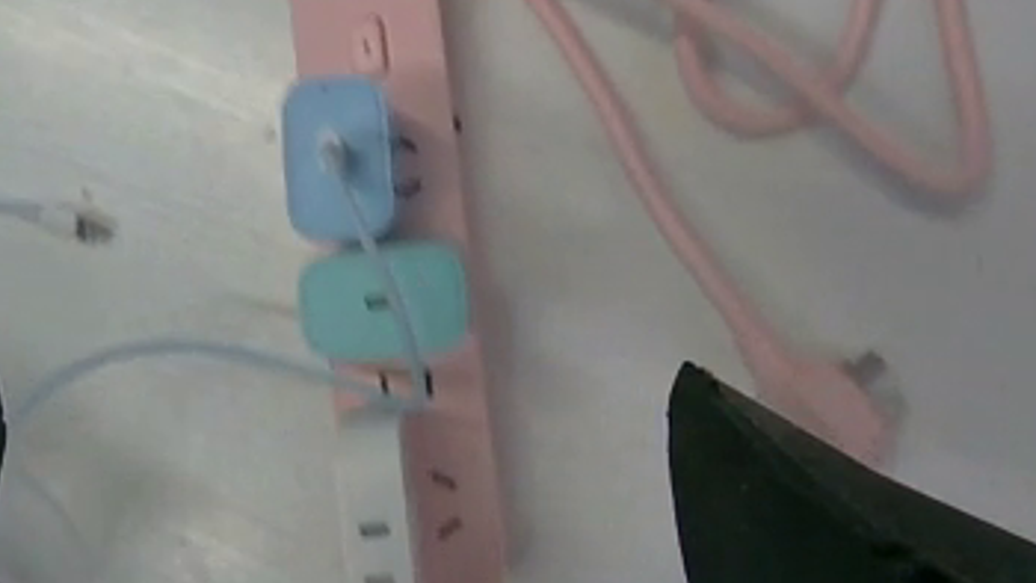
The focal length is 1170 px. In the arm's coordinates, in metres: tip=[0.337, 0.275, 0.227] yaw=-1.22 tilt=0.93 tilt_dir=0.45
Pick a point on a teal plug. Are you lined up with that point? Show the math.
Teal plug: pixel (350, 321)
Spot straight below the gripper: (432, 355)
Error right in the picture ≈ -0.021 m
Error up in the picture ≈ 0.009 m
Picture right, in the arm's axes = (cos(yaw), sin(yaw)) = (cos(-1.22), sin(-1.22)) = (0.344, -0.939)
Picture up, in the arm's axes = (-sin(yaw), cos(yaw)) = (0.939, 0.344)
Move = error right × picture right + error up × picture up = -0.021 × (0.344, -0.939) + 0.009 × (0.939, 0.344) = (0.001, 0.023) m
Goal = tip + move = (0.337, 0.275) + (0.001, 0.023) = (0.338, 0.298) m
Distance to move = √(0.001² + 0.023²) = 0.023 m
Lined up (within 0.02 m)? 0.023 ≥ 0.02, so no
